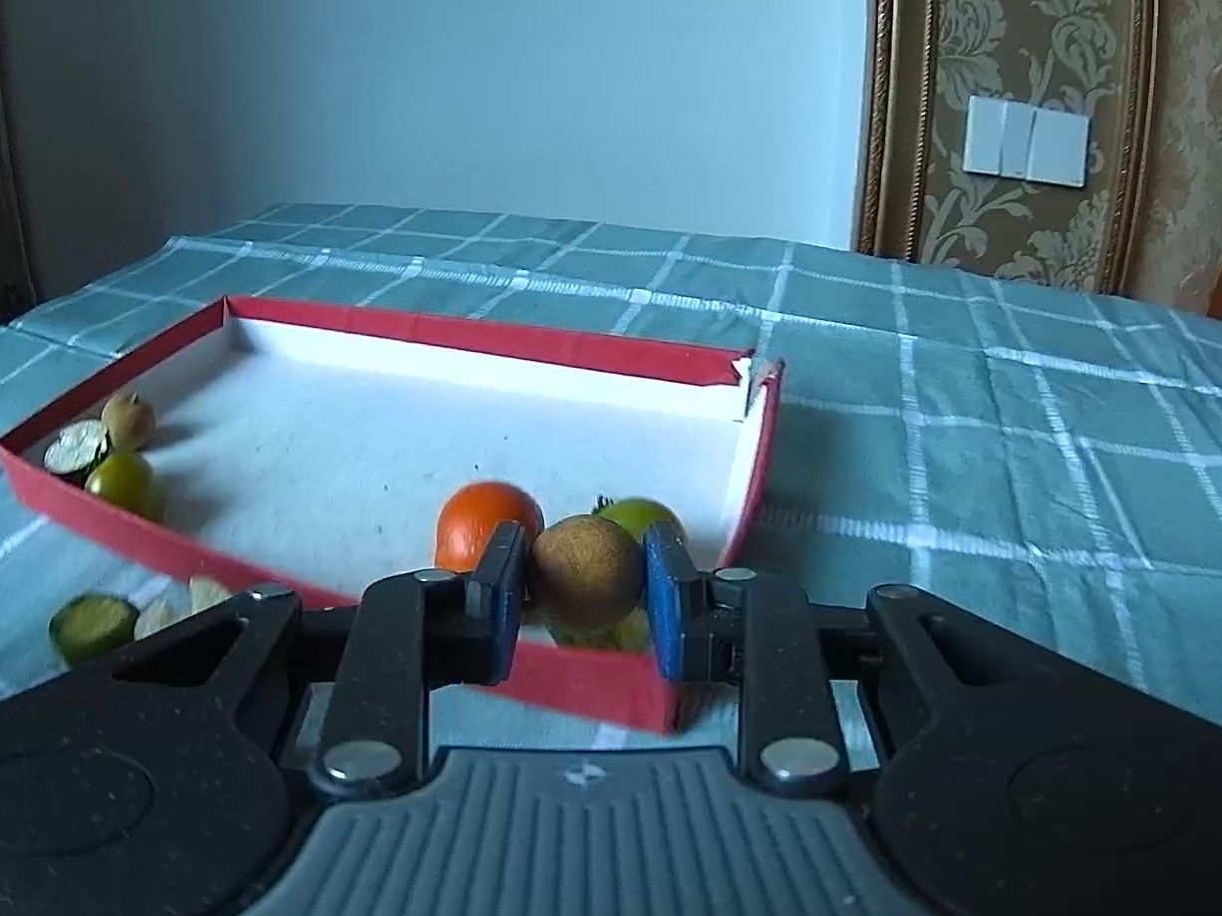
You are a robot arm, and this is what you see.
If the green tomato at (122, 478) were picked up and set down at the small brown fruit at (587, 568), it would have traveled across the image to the right.
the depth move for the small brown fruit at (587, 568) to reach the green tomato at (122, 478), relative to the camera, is farther
